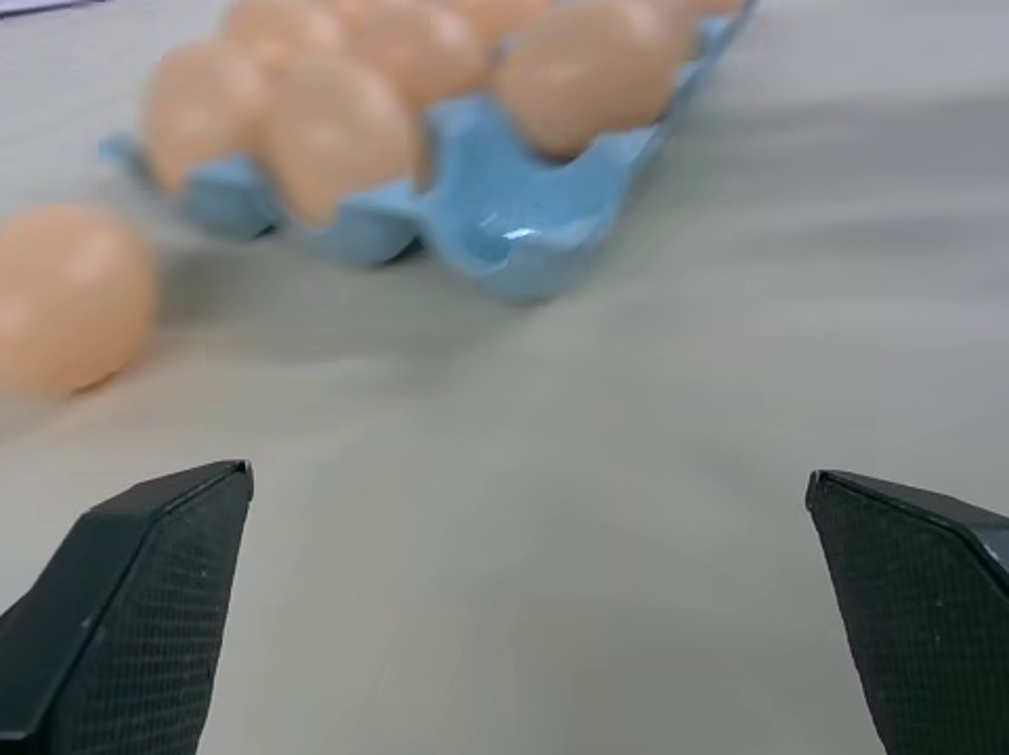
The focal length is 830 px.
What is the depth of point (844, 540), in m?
0.09
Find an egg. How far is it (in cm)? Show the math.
Position in the image: (59, 296)
Edges: (57, 204), (57, 397)
Size in the image = 397 − 204 = 193 px
Physical size ≈ 4.4 cm
Depth = focal length × physical size / size in the image = 830 × 4.4 / 193 = 18.9 cm
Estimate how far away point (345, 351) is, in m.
0.21
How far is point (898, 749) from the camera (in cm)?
8.1
